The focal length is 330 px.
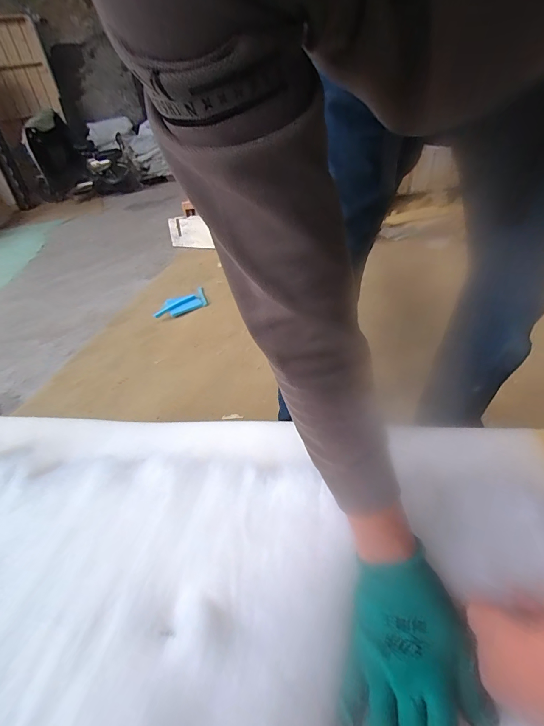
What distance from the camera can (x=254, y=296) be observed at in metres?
0.246

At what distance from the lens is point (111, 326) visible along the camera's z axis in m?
1.658

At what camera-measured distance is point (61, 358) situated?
4.859 feet

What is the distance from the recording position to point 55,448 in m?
0.567

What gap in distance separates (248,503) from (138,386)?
1.001 metres

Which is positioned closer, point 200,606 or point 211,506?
point 200,606

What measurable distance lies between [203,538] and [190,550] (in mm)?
20

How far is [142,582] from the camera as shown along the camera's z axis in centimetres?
38.5

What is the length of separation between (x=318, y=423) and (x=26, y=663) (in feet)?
1.282

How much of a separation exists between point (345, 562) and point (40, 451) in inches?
20.69

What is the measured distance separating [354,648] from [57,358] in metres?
1.593

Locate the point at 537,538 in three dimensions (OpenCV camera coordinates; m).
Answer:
(0.296, 0.196, 0.366)

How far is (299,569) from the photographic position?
38.4 cm

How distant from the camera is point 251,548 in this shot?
0.410 meters

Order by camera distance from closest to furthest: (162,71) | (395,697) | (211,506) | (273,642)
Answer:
(162,71)
(395,697)
(273,642)
(211,506)

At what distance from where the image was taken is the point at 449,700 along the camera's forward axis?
27.8 cm

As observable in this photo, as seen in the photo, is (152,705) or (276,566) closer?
(152,705)

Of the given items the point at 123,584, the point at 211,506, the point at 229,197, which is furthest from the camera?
the point at 211,506

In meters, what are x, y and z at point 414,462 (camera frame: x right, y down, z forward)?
(0.193, 0.135, 0.444)

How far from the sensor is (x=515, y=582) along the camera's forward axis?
331mm

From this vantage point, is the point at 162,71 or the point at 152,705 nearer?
the point at 162,71

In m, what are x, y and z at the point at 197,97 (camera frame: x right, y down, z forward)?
(-0.037, -0.134, 0.165)

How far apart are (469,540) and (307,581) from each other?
0.623 ft
